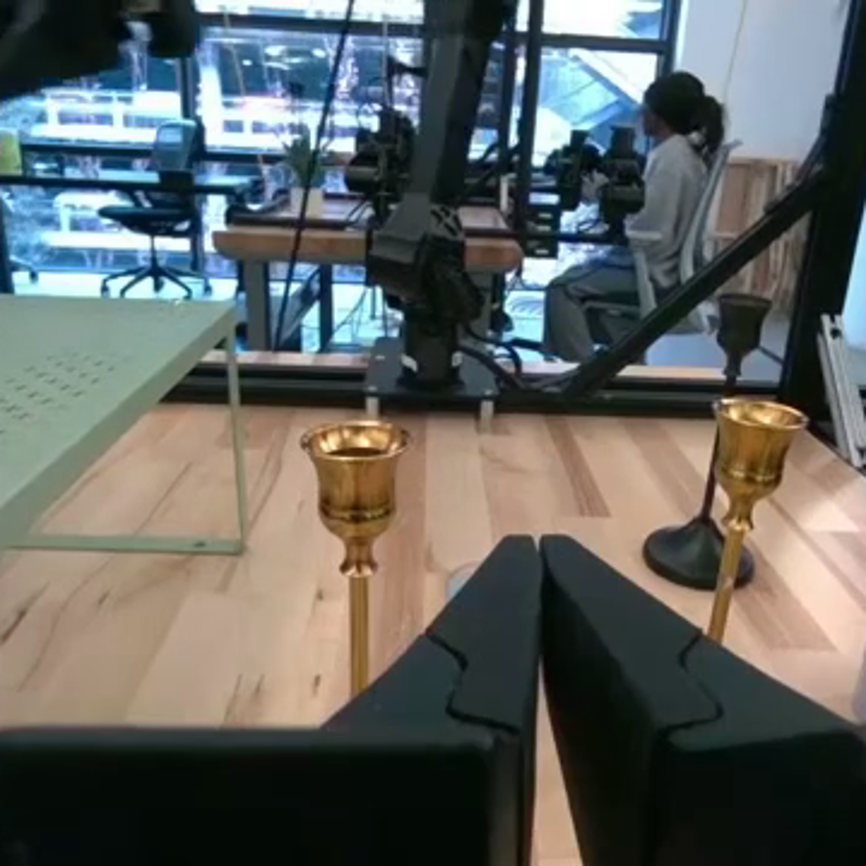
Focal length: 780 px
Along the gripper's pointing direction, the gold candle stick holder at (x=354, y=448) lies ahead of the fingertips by 12.4 centimetres.
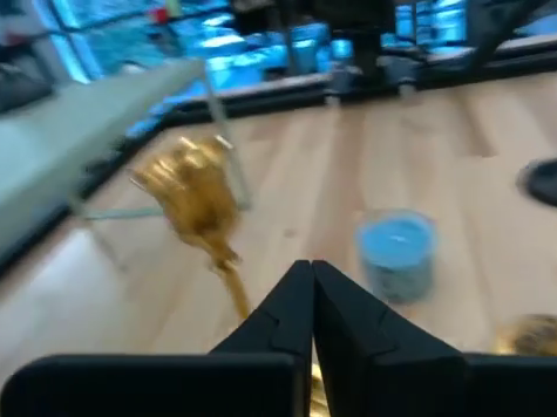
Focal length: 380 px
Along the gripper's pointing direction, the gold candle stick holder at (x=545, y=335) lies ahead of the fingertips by 7.2 centimetres.
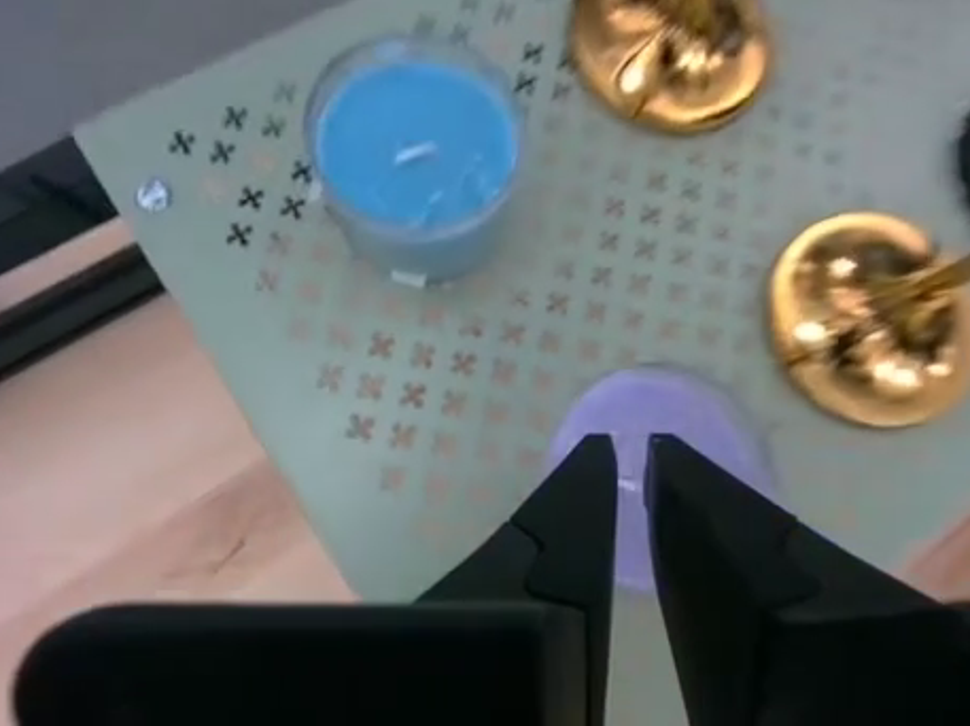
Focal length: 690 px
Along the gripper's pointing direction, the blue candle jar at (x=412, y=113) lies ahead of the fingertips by 8.1 centimetres.
